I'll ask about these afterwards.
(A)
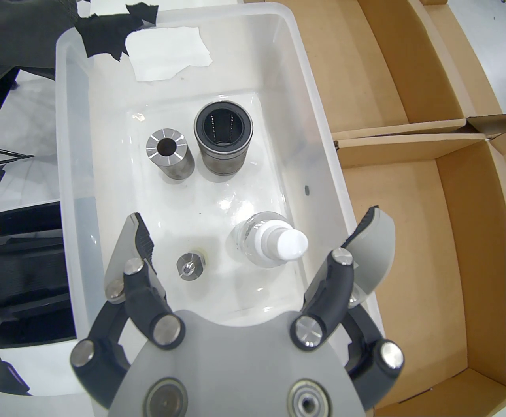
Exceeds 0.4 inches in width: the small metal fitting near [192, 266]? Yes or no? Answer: yes
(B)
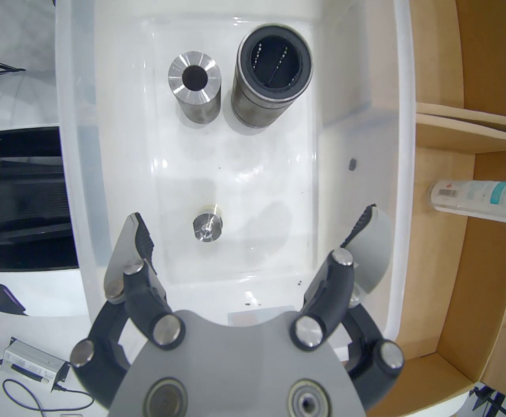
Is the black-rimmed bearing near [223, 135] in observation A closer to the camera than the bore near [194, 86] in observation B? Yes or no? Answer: no
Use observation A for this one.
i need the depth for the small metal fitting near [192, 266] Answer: 6.4 inches
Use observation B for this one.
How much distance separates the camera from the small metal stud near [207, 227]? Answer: 5.8 inches
